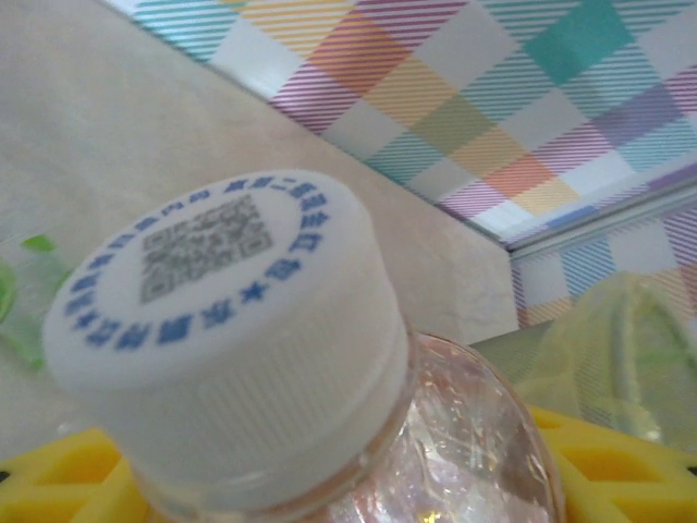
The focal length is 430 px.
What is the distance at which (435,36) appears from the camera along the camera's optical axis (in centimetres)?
47.2

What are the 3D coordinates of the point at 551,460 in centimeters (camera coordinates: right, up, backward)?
(3.2, -3.0, -6.4)

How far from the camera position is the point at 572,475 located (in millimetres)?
60

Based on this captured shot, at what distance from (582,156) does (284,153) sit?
45.2 centimetres

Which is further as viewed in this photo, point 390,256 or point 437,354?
point 390,256

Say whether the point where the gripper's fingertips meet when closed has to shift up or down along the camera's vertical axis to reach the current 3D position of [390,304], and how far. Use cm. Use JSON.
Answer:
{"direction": "up", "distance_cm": 2.9}

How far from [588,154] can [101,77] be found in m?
0.650

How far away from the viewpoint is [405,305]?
59.9 cm

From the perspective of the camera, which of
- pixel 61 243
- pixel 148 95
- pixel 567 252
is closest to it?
pixel 61 243

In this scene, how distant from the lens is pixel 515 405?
0.065 meters

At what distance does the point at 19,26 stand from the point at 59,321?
0.462 metres

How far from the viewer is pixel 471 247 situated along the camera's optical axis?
30.32 inches

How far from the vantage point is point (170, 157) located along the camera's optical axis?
0.434 meters

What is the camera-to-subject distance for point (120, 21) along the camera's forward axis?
447 millimetres

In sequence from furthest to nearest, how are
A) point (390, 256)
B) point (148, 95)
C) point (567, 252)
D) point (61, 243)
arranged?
1. point (567, 252)
2. point (390, 256)
3. point (148, 95)
4. point (61, 243)

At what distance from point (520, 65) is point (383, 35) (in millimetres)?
169

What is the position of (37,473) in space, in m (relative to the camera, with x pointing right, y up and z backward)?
(-0.045, -0.031, -0.062)

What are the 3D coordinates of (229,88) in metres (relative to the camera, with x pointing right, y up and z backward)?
(-0.137, 0.211, -0.516)

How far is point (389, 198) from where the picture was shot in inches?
25.80

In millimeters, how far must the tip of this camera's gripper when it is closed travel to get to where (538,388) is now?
272

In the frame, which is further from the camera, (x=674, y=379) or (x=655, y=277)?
(x=655, y=277)

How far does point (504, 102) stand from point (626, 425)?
426 mm

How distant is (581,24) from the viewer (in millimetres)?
456

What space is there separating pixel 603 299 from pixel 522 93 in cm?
31.7

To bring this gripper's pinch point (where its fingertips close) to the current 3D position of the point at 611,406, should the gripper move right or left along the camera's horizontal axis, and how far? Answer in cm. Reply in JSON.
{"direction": "right", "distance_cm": 17.7}

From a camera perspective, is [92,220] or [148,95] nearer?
[92,220]

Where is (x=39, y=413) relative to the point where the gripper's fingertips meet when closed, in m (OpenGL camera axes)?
(-0.215, -0.071, -0.206)
